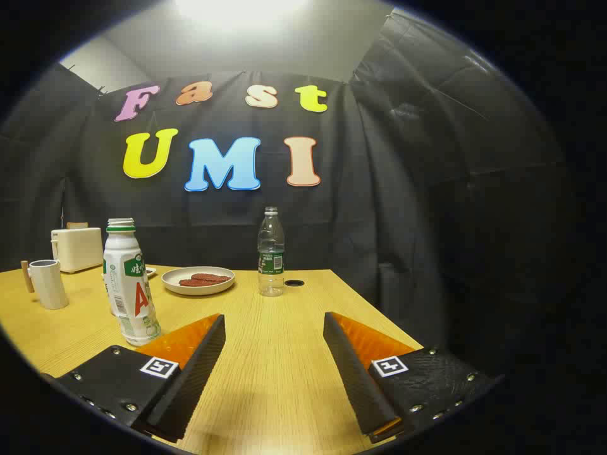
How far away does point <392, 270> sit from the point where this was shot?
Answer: ~77.6 cm.
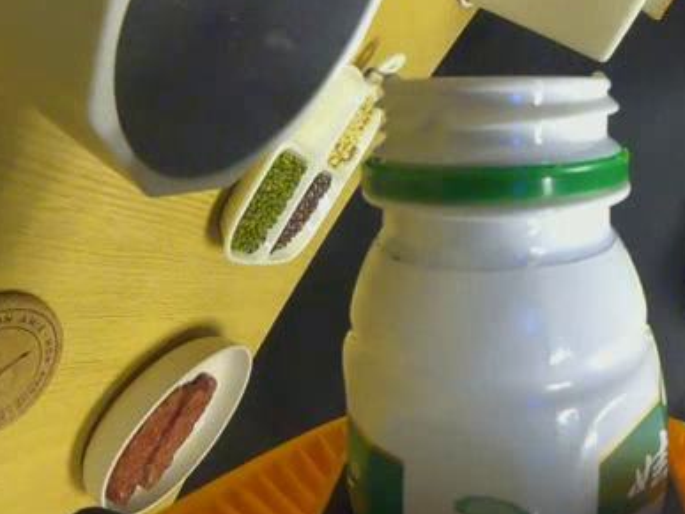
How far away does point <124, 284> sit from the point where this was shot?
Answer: ~34.3 cm.
